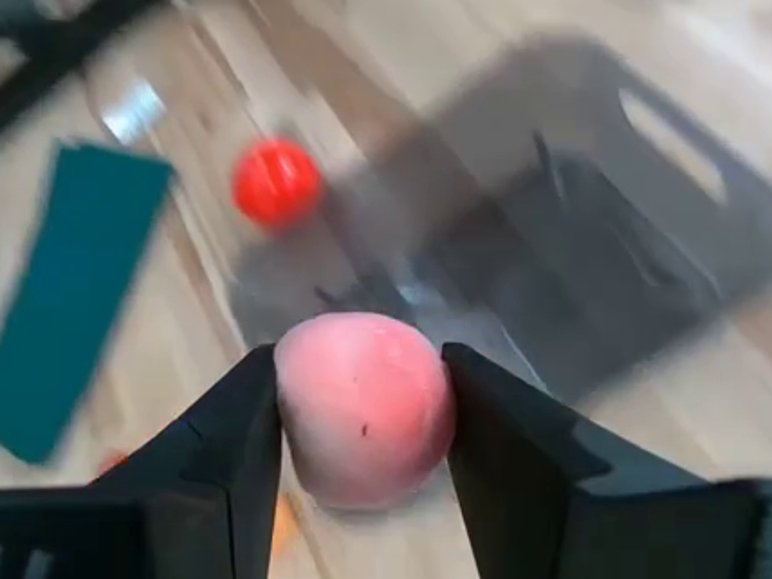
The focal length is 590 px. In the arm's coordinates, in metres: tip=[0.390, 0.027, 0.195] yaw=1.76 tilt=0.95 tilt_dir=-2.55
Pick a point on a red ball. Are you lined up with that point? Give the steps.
Red ball: at (275, 175)
Going straight down, the gripper lands at: (369, 370)
Offset right in the image: about -0.118 m
Offset up in the image: about 0.186 m
Image right, in the arm's axes = (cos(yaw), sin(yaw)) = (cos(1.76), sin(1.76)) = (-0.188, 0.982)
Image up, in the arm's axes = (-sin(yaw), cos(yaw)) = (-0.982, -0.188)
Move = offset right * image right + offset up * image up = -0.118 * (-0.188, 0.982) + 0.186 * (-0.982, -0.188) = (-0.160, -0.151) m
Goal = tip + move = (0.390, 0.027) + (-0.160, -0.151) = (0.230, -0.124) m
Length of the move = sqrt((-0.160)^2 + (-0.151)^2) = 0.220 m
Lined up (within 0.02 m)? 0.220 >= 0.02, so no
